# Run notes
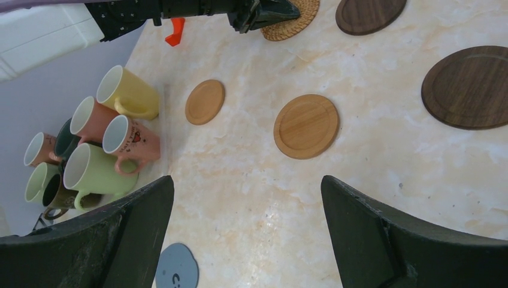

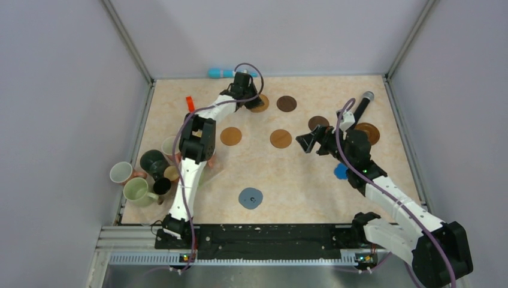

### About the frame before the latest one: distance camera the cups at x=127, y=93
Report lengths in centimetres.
47.3

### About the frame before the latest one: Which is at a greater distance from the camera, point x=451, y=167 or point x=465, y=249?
point x=451, y=167

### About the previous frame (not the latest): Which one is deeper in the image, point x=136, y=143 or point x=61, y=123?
point x=61, y=123

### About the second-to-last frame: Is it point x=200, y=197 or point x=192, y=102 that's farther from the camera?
point x=192, y=102

